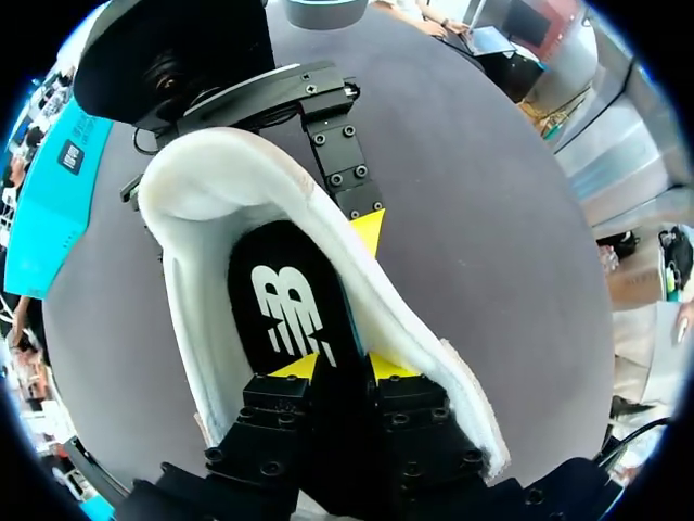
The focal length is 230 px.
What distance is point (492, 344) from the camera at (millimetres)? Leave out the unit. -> 148
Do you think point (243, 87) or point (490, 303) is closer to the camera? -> point (243, 87)
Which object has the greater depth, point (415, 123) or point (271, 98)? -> point (415, 123)
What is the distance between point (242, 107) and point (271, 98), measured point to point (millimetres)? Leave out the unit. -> 13
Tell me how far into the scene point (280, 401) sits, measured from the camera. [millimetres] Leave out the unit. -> 70
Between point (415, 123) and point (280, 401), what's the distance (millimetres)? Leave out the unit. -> 240
